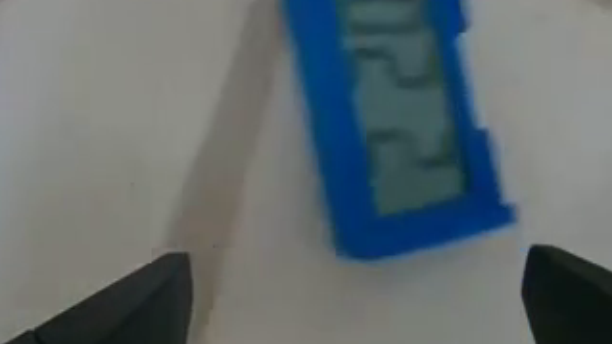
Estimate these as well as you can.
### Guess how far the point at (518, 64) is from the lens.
15.8cm or so.

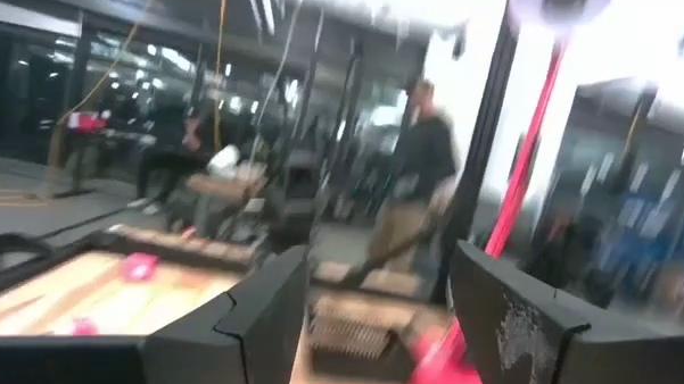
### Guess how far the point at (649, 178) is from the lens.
305.7cm or so.

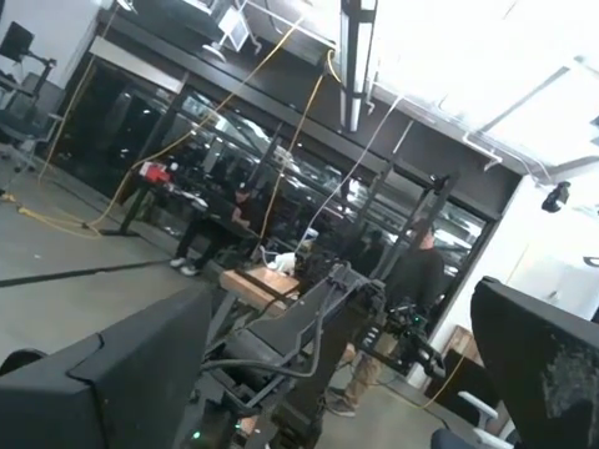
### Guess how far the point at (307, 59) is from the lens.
502.5cm or so.

